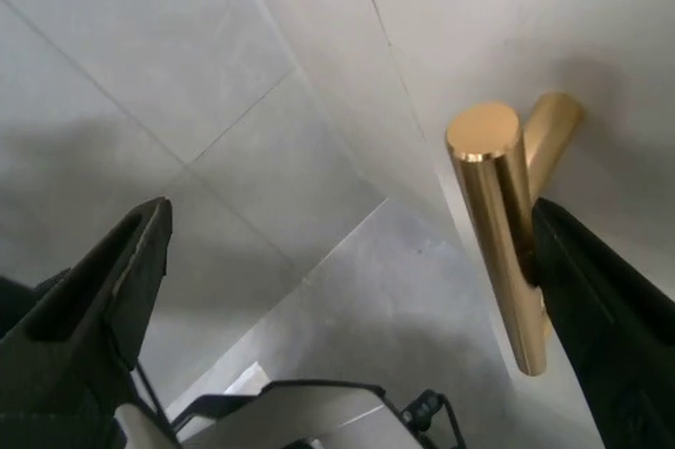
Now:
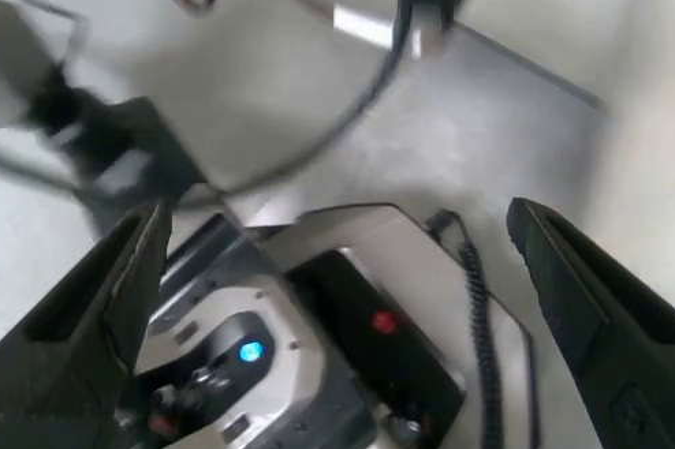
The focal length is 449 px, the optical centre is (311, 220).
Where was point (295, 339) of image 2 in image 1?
out of view
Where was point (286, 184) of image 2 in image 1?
[235, 342]
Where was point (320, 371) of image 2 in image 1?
out of view
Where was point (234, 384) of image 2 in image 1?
out of view
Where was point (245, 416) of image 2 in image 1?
out of view
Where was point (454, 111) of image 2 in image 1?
[410, 280]
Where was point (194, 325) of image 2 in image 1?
out of view
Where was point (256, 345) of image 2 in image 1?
out of view
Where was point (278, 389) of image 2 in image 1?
out of view
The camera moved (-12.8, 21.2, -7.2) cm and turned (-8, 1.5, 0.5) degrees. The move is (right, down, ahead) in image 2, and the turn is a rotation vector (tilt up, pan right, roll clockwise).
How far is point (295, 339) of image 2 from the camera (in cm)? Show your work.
In image 1: out of view, so can't triangulate
Depth ~ 48.3 cm
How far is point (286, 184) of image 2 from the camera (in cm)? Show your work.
In image 1: (235, 342)
Lens distortion: small
Corrected for the turn = (235, 342) rotated by (8, -1.5, -0.5) degrees = (226, 278)
Disparity in y = 278 - 184 = 94 px
Pixels from centre = 278 - 220 = 58 px
Depth = (focal length * move down - pixels from centre * move ahead) / disparity = (449 * 21.2 - 58 * (-7.2)) / 94 = (9518.8 - (-417.6)) / 94 = 9936.4 / 94 = 105.7 cm
